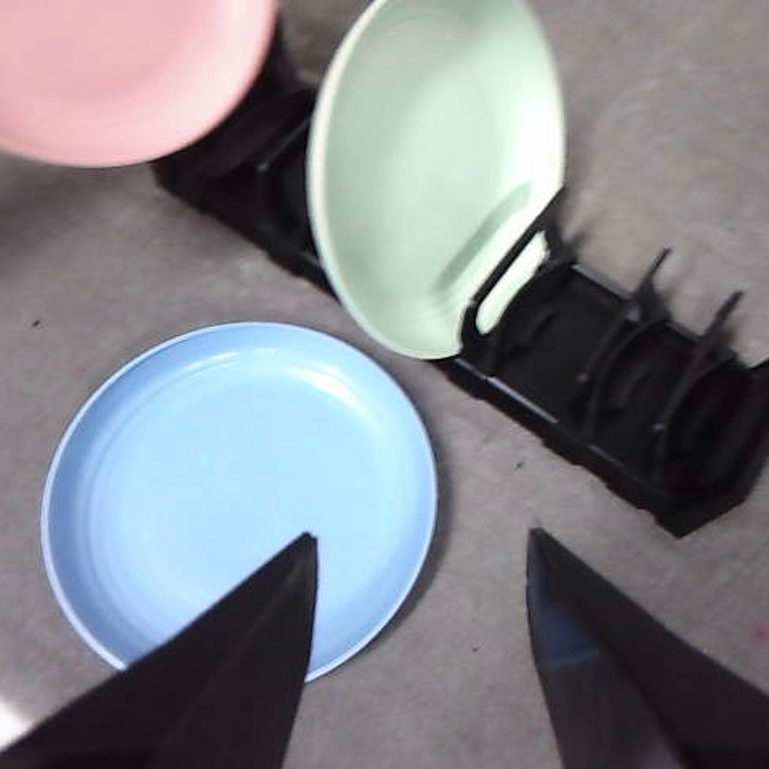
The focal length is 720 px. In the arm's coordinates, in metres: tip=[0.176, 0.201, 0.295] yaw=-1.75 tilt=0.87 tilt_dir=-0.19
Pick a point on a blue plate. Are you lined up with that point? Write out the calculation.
Blue plate: at (244, 436)
Spot straight below the gripper: (404, 701)
Offset right in the picture ~ -0.095 m
Offset up in the picture ~ 0.136 m
Picture right, in the arm's axes = (cos(yaw), sin(yaw)) = (cos(-1.75), sin(-1.75)) = (-0.178, -0.984)
Picture up, in the arm's axes = (-sin(yaw), cos(yaw)) = (0.984, -0.178)
Move = offset right * picture right + offset up * picture up = -0.095 * (-0.178, -0.984) + 0.136 * (0.984, -0.178) = (0.151, 0.069) m
New position = tip + move = (0.176, 0.201) + (0.151, 0.069) = (0.327, 0.270) m
Distance to move = sqrt(0.151**2 + 0.069**2) = 0.166 m
Lined up (within 0.02 m)? 0.166 >= 0.02, so no
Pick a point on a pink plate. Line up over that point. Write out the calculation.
Pink plate: at (60, 80)
Spot straight below the gripper: (404, 701)
Offset right in the picture ~ -0.172 m
Offset up in the picture ~ 0.259 m
Picture right, in the arm's axes = (cos(yaw), sin(yaw)) = (cos(-1.75), sin(-1.75)) = (-0.178, -0.984)
Picture up, in the arm's axes = (-sin(yaw), cos(yaw)) = (0.984, -0.178)
Move = offset right * picture right + offset up * picture up = -0.172 * (-0.178, -0.984) + 0.259 * (0.984, -0.178) = (0.285, 0.123) m
New position = tip + move = (0.176, 0.201) + (0.285, 0.123) = (0.461, 0.324) m
Distance to move = sqrt(0.285**2 + 0.123**2) = 0.310 m
Already lined up (within 0.02 m)? 0.310 >= 0.02, so no
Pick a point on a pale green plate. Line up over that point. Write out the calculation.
Pale green plate: at (436, 148)
Spot straight below the gripper: (404, 701)
Offset right in the picture ~ 0.012 m
Offset up in the picture ~ 0.279 m
Picture right, in the arm's axes = (cos(yaw), sin(yaw)) = (cos(-1.75), sin(-1.75)) = (-0.178, -0.984)
Picture up, in the arm's axes = (-sin(yaw), cos(yaw)) = (0.984, -0.178)
Move = offset right * picture right + offset up * picture up = 0.012 * (-0.178, -0.984) + 0.279 * (0.984, -0.178) = (0.272, -0.061) m
New position = tip + move = (0.176, 0.201) + (0.272, -0.061) = (0.448, 0.140) m
Distance to move = sqrt(0.272**2 + (-0.061)**2) = 0.279 m
Already lined up (within 0.02 m)? 0.279 >= 0.02, so no
